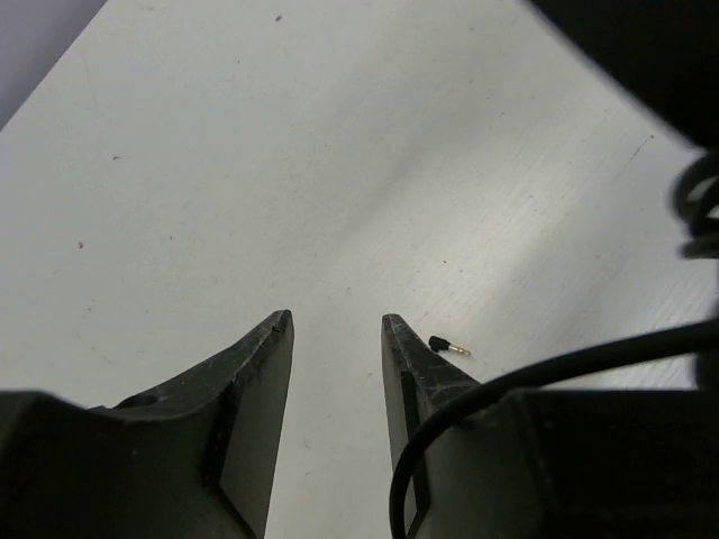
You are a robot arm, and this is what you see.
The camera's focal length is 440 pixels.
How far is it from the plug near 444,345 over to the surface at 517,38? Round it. The segment joining the plug near 444,345 and the surface at 517,38 has a length of 24 centimetres.
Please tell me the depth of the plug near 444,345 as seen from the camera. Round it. The camera is separated from the plug near 444,345 by 30 centimetres.
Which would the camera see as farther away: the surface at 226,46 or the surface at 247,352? Of the surface at 226,46 and the surface at 247,352, the more distant from the viewpoint is the surface at 226,46.
